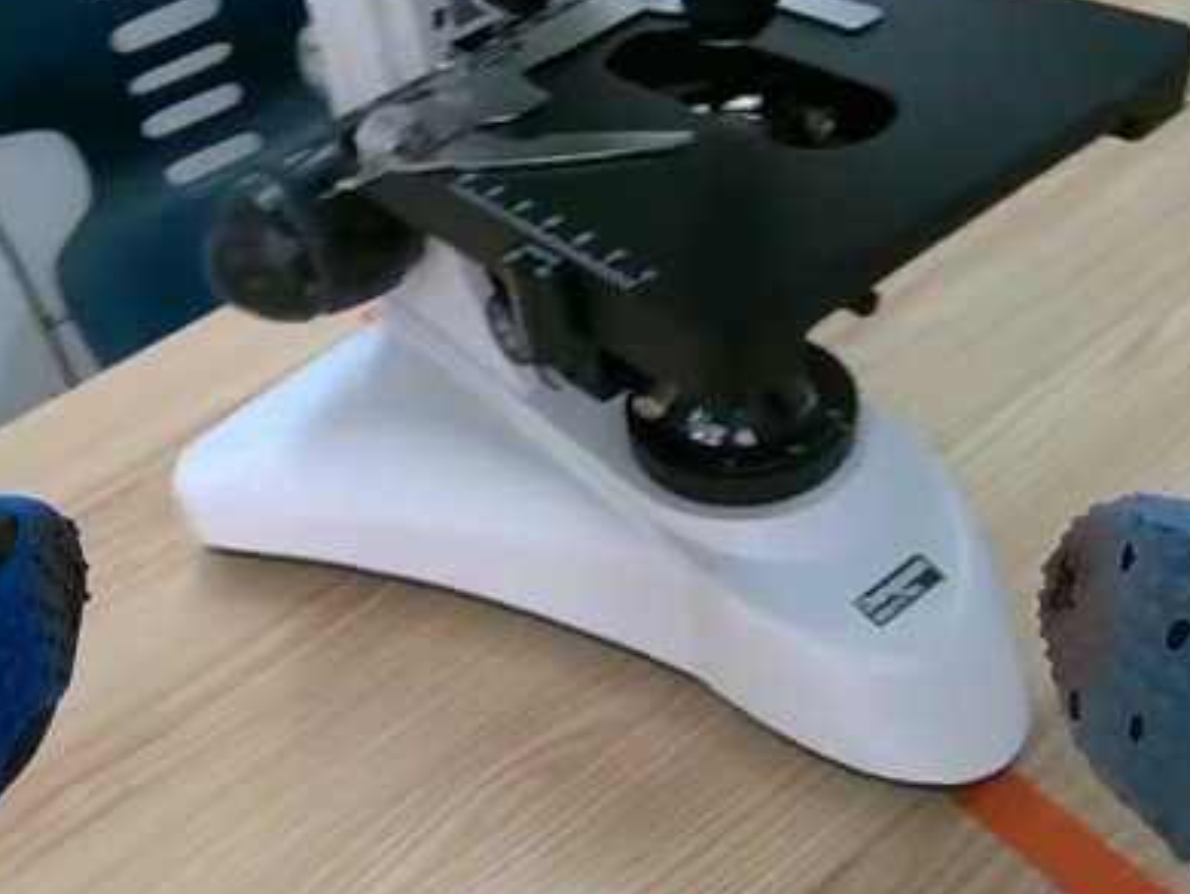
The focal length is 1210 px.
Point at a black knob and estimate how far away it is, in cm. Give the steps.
Pixel: (303, 251)
Opposite edges: (246, 179), (354, 307)
Span in pixels = sqrt((354 - 246)^2 + (307 - 179)^2) = 167 px
Physical span ≈ 4.8 cm
Distance from the camera = focal length * physical span / span in pixels = 1210 * 4.8 / 167 = 34.8 cm
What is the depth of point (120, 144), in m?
1.265
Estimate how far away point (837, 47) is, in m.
0.270
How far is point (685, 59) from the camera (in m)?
0.295
